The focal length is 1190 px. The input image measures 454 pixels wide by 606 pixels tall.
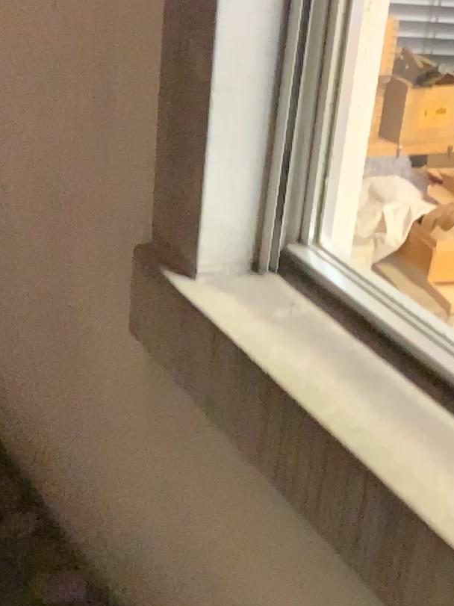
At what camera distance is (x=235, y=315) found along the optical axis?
150 centimetres

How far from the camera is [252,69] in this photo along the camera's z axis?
1.53m

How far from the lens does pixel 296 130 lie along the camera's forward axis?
1.59 m

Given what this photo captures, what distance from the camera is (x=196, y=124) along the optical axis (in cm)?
152

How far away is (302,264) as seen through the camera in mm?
1629

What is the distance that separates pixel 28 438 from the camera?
2420 millimetres

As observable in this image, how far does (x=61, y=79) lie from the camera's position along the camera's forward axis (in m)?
1.98

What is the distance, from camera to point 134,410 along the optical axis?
1.85m

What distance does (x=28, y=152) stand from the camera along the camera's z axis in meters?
2.17
